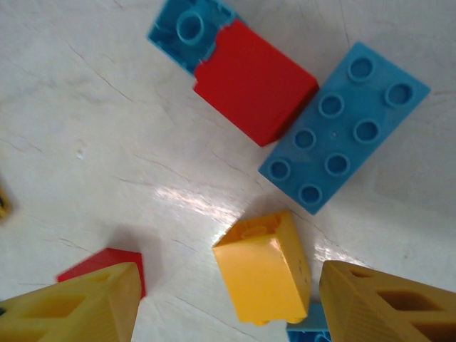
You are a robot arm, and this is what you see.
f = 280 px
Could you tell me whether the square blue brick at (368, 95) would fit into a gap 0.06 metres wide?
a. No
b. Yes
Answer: b. Yes
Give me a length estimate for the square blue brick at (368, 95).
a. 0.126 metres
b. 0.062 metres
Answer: b. 0.062 metres
